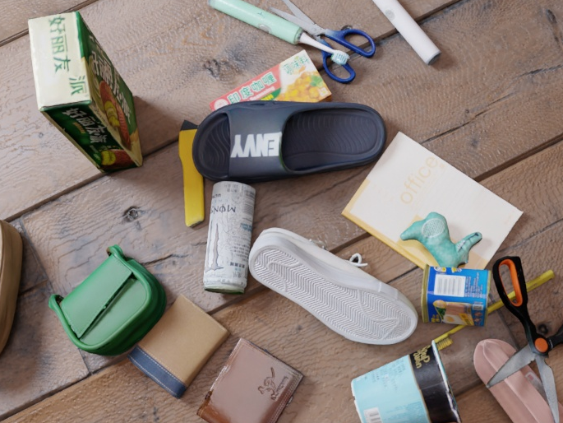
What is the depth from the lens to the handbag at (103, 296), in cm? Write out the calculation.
Edge pixels: (70, 340), (151, 272)
Physical span across the line of sight ≈ 14.0 cm
Span in pixels = sqrt((151 - 70)^2 + (340 - 272)^2) = 106 px
Focal length ≈ 750 px
Depth = focal length * physical span / span in pixels = 750 * 14.0 / 106 = 99.1 cm
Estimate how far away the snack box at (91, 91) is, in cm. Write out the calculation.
Edge pixels: (76, 11), (103, 171)
Physical span across the line of sight ≈ 20.5 cm
Span in pixels = sqrt((103 - 76)^2 + (171 - 11)^2) = 162 px
Depth = focal length * physical span / span in pixels = 750 * 20.5 / 162 = 94.9 cm
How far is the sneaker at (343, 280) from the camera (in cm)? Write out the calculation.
Edge pixels: (257, 237), (409, 336)
Physical span across the line of sight ≈ 24.2 cm
Span in pixels = sqrt((409 - 257)^2 + (336 - 237)^2) = 181 px
Depth = focal length * physical span / span in pixels = 750 * 24.2 / 181 = 100.3 cm
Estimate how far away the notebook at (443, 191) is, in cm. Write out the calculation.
Edge pixels: (370, 171), (494, 255)
Physical span across the line of sight ≈ 20.6 cm
Span in pixels = sqrt((494 - 370)^2 + (255 - 171)^2) = 150 px
Depth = focal length * physical span / span in pixels = 750 * 20.6 / 150 = 103.0 cm
